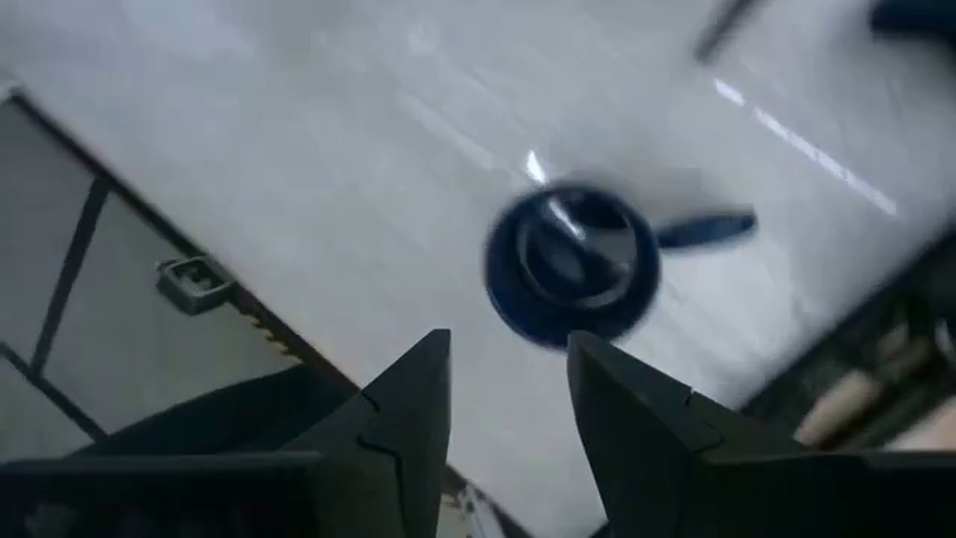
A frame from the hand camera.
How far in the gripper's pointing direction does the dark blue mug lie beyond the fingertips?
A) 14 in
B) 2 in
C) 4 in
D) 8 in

D)

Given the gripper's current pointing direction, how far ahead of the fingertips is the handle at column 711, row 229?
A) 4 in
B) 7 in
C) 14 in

B)

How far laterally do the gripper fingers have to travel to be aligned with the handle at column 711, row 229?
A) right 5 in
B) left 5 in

A)

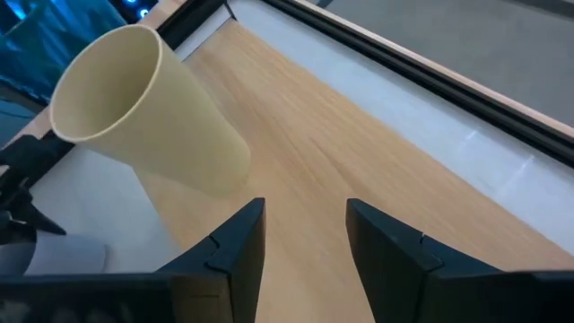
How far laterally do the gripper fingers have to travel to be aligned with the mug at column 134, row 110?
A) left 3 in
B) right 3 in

A)

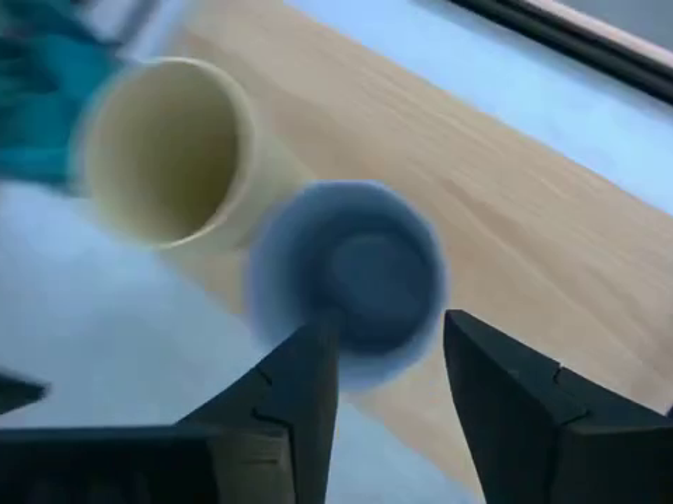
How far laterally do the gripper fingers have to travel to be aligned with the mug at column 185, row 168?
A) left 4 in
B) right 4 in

A)

